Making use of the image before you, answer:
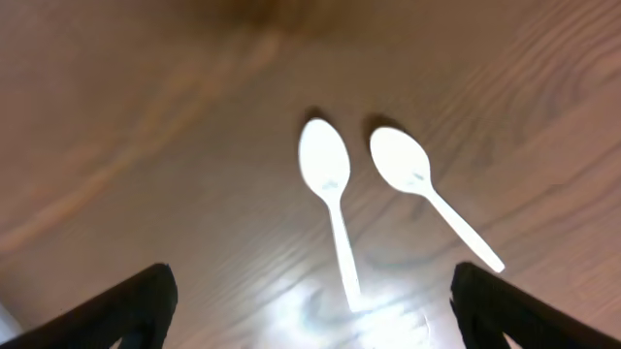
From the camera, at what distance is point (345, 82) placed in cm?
25.2

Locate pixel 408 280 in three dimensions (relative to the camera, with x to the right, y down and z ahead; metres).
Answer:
(0.088, 0.094, 0.274)

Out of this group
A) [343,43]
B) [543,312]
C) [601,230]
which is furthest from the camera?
[601,230]

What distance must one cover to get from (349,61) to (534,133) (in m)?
0.164

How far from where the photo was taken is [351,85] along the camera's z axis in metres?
0.253

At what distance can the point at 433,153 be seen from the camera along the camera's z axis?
26.0cm

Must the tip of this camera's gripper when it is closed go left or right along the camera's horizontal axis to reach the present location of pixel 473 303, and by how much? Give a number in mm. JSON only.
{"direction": "right", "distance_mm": 44}

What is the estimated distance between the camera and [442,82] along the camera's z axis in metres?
0.253

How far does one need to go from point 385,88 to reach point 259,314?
0.221 meters

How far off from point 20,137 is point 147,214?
0.391 ft

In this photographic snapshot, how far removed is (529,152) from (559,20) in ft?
0.346

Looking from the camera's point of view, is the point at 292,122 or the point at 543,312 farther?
the point at 292,122

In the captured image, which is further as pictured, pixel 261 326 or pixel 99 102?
pixel 261 326

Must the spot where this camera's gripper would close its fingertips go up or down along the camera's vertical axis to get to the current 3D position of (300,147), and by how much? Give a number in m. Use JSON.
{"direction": "up", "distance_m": 0.055}

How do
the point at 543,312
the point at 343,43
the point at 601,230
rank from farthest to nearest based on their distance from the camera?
the point at 601,230 → the point at 343,43 → the point at 543,312

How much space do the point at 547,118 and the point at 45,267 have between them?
1.455 feet

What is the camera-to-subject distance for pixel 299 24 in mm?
246

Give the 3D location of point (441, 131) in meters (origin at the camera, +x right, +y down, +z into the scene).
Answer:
(0.109, -0.034, 0.258)

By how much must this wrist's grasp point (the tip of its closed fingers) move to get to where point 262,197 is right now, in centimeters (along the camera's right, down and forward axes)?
(-3.8, -1.5, 16.9)

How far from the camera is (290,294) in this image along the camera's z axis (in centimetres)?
27.5

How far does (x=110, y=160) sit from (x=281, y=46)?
169 mm

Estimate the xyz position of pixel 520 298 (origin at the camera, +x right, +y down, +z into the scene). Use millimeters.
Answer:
(46, 27, 68)

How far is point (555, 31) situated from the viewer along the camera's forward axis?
0.248 m

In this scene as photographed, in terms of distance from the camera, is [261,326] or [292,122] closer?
[292,122]

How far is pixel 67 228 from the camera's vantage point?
0.871ft

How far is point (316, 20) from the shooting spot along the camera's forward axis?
24.6cm

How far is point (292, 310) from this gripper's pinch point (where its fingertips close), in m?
0.202
